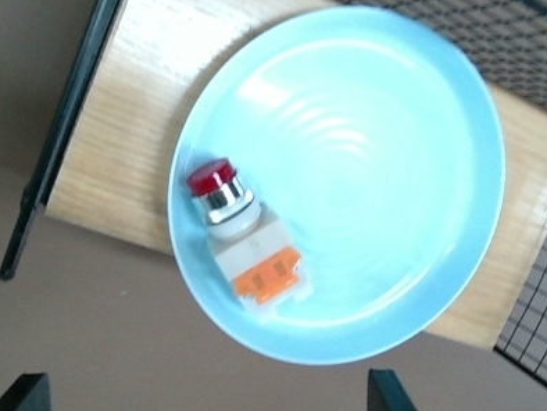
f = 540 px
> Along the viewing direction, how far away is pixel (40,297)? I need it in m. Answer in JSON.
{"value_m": 0.420}
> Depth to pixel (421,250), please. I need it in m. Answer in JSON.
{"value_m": 0.318}
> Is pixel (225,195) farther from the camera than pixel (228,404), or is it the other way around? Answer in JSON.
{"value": "pixel (228,404)"}
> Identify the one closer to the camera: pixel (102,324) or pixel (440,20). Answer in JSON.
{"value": "pixel (440,20)"}
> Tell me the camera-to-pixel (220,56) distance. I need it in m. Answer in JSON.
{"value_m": 0.258}
